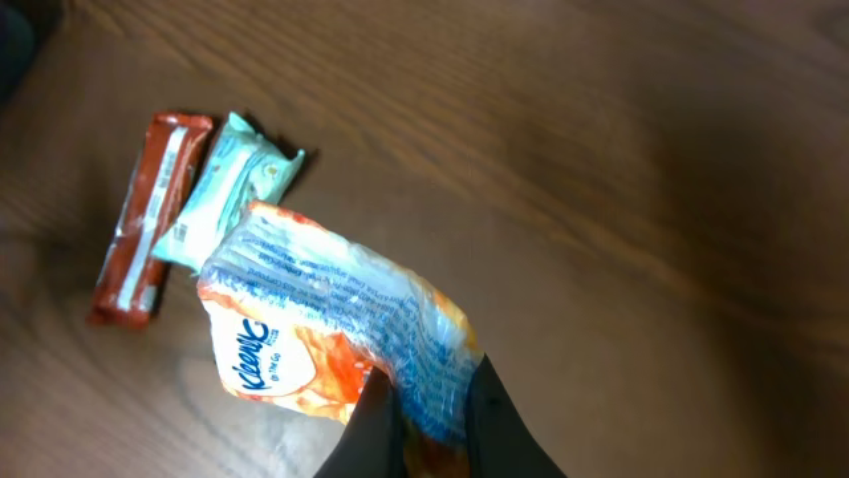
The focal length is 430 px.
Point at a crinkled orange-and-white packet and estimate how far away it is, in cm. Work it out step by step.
Location: (323, 312)
Opposite edges: (198, 286), (481, 359)
Size in the image = √((481 − 198)² + (359 − 286)²) = 292 px
Physical size ≈ 5.6 cm
Depth = focal length × physical size / size in the image = 430 × 5.6 / 292 = 8.2 cm
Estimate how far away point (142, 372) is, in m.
0.336
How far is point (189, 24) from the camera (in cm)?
37.2
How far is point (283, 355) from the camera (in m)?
0.088
